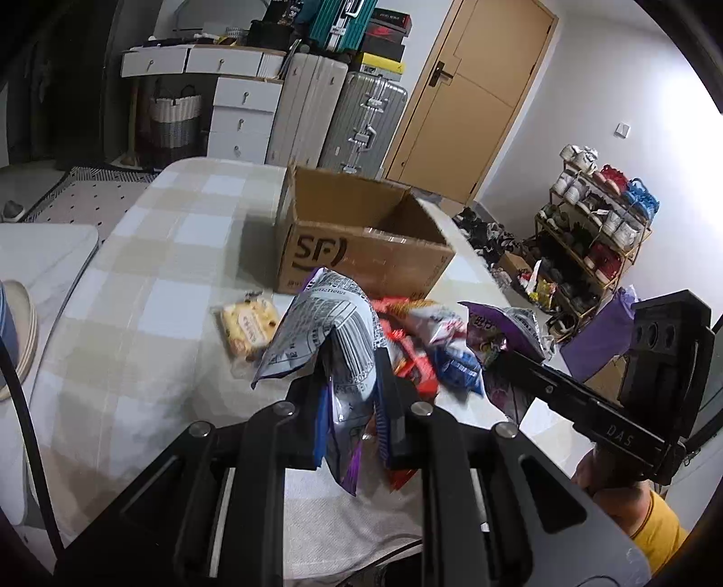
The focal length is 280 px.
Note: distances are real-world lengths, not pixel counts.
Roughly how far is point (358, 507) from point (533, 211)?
8.867 ft

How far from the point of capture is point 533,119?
2002 millimetres

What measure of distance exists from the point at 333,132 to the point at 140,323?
1678 mm

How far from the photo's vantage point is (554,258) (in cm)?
169.1

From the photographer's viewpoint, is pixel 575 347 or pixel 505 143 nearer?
pixel 575 347

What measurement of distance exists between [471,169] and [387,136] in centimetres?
146.5

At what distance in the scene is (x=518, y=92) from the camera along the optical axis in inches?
75.60

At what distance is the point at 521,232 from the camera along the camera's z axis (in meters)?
2.286

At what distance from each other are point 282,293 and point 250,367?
0.378 ft

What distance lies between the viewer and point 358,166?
1.774 meters

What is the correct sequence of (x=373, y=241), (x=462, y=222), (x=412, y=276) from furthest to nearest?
1. (x=462, y=222)
2. (x=412, y=276)
3. (x=373, y=241)

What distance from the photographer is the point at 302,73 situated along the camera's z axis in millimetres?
1251

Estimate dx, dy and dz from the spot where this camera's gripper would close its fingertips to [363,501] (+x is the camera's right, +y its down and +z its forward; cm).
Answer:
(0.9, 16.2, 6.1)

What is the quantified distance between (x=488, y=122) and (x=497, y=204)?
2.921ft

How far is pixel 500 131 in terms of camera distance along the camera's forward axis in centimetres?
228.0

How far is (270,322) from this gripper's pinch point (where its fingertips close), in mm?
182

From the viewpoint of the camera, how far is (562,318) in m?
1.551

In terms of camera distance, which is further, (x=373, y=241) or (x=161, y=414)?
(x=373, y=241)

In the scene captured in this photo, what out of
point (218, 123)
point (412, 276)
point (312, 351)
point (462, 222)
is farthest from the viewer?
point (462, 222)

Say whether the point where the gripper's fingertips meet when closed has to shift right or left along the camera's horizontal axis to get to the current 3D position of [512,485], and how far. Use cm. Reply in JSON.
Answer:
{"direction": "right", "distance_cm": 3.5}

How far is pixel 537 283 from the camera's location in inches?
46.52

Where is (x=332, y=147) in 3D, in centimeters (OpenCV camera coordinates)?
(-13.8, -87.4, 164.9)

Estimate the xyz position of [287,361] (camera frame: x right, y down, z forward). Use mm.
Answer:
(-25, 30, 98)

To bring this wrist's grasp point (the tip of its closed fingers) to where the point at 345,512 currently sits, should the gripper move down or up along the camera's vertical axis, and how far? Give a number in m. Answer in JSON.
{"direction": "down", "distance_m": 0.165}

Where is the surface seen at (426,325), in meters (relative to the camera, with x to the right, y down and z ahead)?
(0.090, 0.053, 0.332)

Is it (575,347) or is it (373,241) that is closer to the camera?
(373,241)

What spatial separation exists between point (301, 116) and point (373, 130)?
0.466 meters
